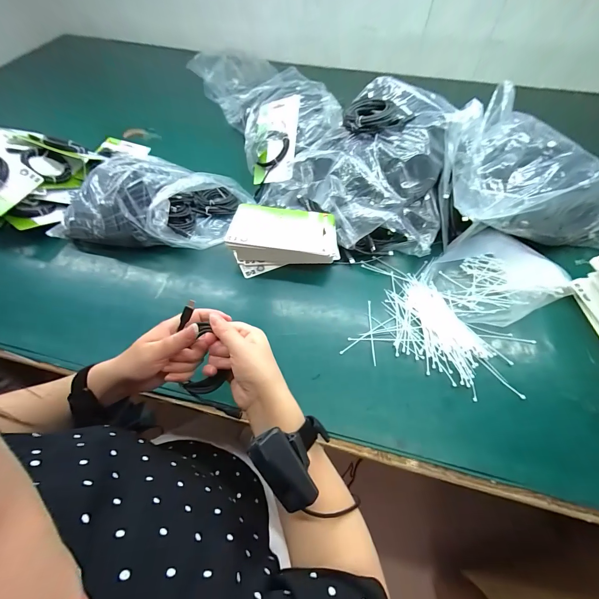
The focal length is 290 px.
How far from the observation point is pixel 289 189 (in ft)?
1.879

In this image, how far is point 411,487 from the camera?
41.07 inches

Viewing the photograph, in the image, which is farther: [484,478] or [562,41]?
[562,41]

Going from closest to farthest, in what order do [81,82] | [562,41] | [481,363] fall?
[481,363] → [81,82] → [562,41]

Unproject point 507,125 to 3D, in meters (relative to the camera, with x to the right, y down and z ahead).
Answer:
(0.372, -0.310, 0.515)

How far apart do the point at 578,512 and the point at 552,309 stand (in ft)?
0.954

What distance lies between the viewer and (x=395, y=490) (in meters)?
1.051

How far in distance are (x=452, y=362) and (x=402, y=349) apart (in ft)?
0.239

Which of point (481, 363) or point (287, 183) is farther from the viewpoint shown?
point (287, 183)

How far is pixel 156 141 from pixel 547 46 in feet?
4.631

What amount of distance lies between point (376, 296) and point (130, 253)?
46.1 cm

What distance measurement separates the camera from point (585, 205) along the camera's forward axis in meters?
0.489

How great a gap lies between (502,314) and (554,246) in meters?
0.221

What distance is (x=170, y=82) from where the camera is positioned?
0.834 m

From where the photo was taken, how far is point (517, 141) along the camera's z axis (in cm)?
49.6

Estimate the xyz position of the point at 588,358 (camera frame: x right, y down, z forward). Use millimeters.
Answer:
(441, 90, 440)

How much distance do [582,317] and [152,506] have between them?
649mm

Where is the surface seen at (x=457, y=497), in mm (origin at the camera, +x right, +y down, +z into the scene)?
(537, 674, 982)

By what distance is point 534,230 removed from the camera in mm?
509

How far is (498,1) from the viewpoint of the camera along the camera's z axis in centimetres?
94.3

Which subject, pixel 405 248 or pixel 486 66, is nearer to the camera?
pixel 405 248

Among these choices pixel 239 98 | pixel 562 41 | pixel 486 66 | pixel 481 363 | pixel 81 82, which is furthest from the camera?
pixel 486 66

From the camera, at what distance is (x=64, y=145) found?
0.585 meters
